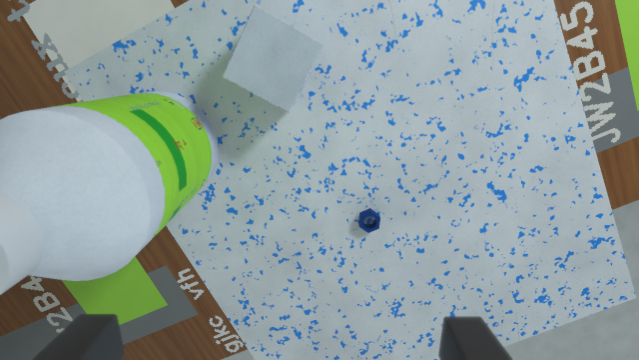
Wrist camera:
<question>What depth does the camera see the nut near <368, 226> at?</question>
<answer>24.2 centimeters</answer>
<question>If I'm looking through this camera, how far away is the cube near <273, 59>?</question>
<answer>18.0 centimeters</answer>
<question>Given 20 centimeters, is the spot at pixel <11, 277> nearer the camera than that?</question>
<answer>yes</answer>
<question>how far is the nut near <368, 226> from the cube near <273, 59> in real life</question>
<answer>12.1 centimeters</answer>
